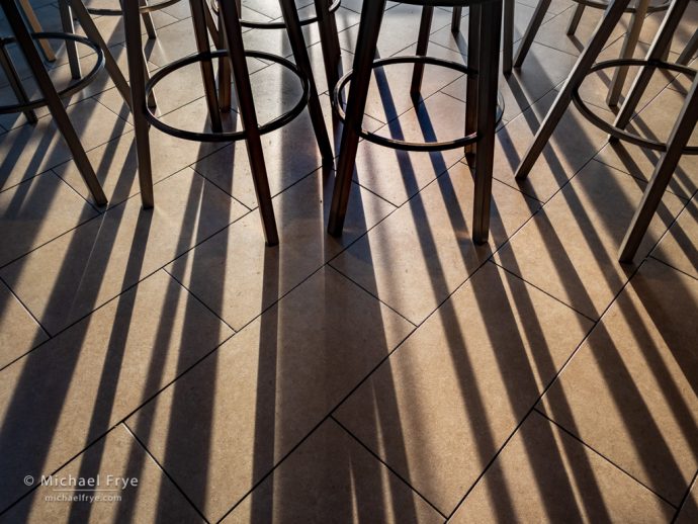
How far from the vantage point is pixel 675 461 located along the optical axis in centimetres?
133

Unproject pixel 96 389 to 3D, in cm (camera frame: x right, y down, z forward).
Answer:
(-67, 34, 144)

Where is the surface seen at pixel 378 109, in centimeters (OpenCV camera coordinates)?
(13, -67, 242)

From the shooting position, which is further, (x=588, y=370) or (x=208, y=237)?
(x=208, y=237)

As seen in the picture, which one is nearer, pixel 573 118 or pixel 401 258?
pixel 401 258

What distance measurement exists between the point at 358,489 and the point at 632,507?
2.07ft

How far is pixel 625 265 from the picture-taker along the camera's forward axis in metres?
1.79

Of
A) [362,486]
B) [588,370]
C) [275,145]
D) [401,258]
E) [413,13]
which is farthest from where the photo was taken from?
[413,13]

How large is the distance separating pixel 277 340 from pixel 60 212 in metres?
0.99

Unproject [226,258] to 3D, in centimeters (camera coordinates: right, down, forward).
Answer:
(-40, -1, 179)

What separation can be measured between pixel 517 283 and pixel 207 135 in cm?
106

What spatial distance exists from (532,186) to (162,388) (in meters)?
1.49

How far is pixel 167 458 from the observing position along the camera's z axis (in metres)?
1.31

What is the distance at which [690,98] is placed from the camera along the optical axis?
1520 millimetres

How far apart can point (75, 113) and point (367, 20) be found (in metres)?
1.60

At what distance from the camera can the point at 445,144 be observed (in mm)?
1590

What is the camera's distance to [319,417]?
140cm

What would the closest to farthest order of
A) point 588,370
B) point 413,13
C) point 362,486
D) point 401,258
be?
1. point 362,486
2. point 588,370
3. point 401,258
4. point 413,13

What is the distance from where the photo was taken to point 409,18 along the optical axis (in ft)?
10.3

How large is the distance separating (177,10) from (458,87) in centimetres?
181

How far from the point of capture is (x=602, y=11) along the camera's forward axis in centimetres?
325

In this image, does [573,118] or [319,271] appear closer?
[319,271]

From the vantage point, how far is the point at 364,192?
2.04 metres
